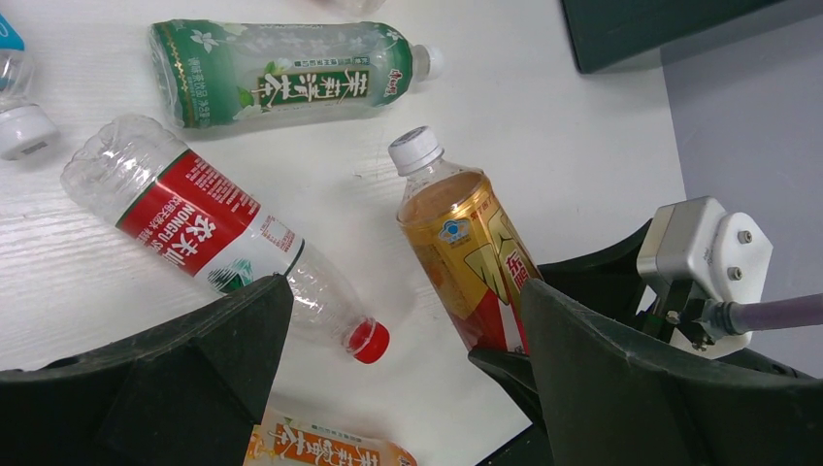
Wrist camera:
Which is safer from a crop that removes the bottom part of the photo, the bottle @ (135, 177) or the red cap @ (370, 337)? Return JSON. Answer: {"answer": "the bottle"}
True or false: from the camera, it is false that the bottle @ (135, 177) is left of the red cap @ (370, 337)? Return JSON. Answer: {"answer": "false"}
If a robot correctly reported which side of the red cap @ (370, 337) the bottle @ (135, 177) is on, what did it report, left or right? Return JSON. Answer: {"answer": "left"}
